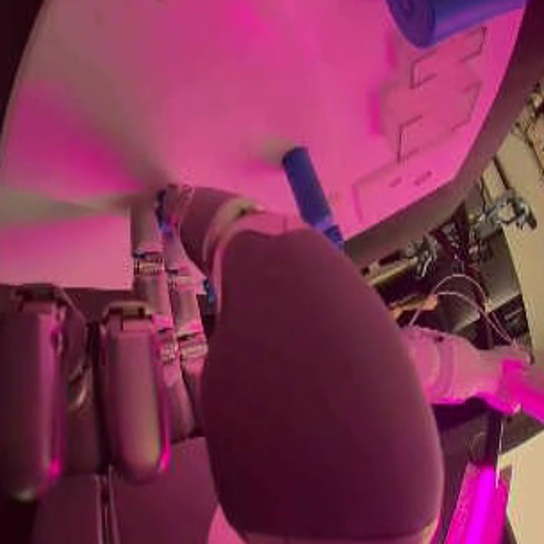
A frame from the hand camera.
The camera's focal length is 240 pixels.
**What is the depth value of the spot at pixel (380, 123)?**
The depth is 14.7cm.

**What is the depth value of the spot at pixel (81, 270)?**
The depth is 14.7cm.

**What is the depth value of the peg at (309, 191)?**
The depth is 12.3cm.

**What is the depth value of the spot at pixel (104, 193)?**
The depth is 10.2cm.

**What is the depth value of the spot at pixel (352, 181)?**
The depth is 20.5cm.

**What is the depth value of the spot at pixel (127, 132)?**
The depth is 8.3cm.

